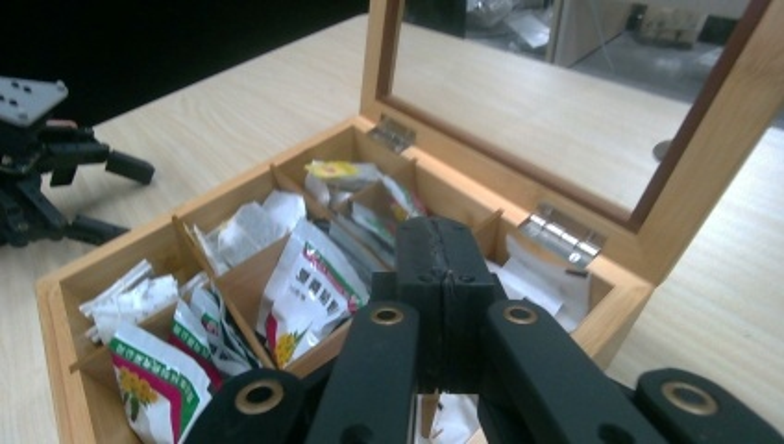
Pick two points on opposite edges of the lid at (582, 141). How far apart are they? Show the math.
Real size ~ 16.9 cm
Edges: (416, 141), (757, 141)
Apparent size = 757 - 416 = 341 px
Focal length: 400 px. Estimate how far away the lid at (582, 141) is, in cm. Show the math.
Depth = focal length * real size / apparent size = 400 * 16.9 / 341 = 19.8 cm
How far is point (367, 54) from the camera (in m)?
0.286
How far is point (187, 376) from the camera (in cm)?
17.8
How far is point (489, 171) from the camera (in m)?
0.230
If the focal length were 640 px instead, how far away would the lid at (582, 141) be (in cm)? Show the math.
Depth = focal length * real size / apparent size = 640 * 16.9 / 341 = 31.7 cm
